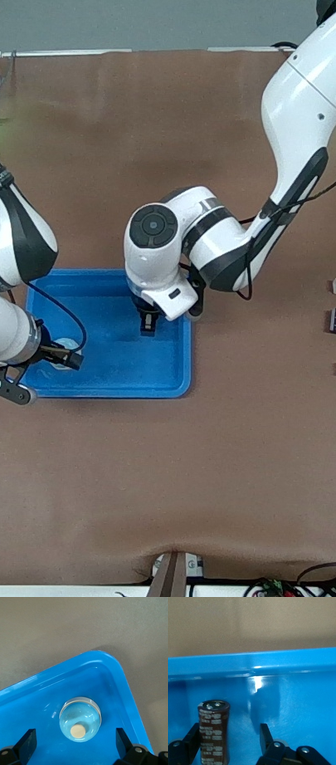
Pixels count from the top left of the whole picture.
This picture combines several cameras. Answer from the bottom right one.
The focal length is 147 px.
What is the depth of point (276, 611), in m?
0.136
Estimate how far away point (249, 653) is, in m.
0.113
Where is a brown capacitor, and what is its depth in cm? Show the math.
Location: (214, 735)
Endpoints: (199, 734), (226, 734)
Apparent size = 226 − 199 = 27 px
Actual size ≈ 2.4 cm
Distance = focal length × actual size / apparent size = 147 × 2.4 / 27 = 13.1 cm
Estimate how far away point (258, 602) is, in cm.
13.4
